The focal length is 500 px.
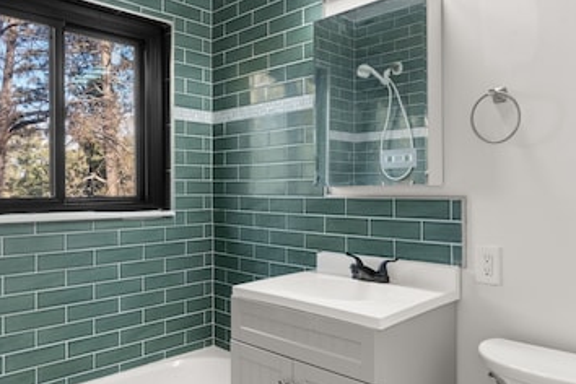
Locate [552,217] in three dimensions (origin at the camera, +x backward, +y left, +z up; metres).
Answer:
(-1.59, -0.87, -0.08)

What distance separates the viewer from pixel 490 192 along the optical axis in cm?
174

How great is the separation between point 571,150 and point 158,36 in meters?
2.14

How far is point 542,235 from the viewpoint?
161 cm

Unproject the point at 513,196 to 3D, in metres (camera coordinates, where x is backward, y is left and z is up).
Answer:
(-1.68, -0.78, -0.01)

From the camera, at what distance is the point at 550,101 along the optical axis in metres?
1.58

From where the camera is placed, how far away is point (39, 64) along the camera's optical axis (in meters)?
2.41

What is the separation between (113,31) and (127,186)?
2.58 ft

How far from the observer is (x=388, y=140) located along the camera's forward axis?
1.98 meters

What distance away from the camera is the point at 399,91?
6.37 ft

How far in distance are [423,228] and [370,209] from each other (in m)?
0.28

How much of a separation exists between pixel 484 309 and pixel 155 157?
183cm

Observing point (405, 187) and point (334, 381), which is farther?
point (405, 187)

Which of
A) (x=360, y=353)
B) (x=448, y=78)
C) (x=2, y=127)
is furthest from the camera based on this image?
(x=2, y=127)

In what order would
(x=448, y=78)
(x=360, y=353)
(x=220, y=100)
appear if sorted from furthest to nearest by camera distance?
(x=220, y=100)
(x=448, y=78)
(x=360, y=353)

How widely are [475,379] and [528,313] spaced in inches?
12.8

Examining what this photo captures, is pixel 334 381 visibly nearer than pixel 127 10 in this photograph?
Yes

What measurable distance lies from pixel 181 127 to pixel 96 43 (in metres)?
0.58

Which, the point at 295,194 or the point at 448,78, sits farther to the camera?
the point at 295,194

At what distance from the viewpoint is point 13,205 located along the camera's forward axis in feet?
7.58

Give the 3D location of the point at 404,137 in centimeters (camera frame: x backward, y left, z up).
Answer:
(-192, -45, 21)

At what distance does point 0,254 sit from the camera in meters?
2.20

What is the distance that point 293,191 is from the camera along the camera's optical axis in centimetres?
245
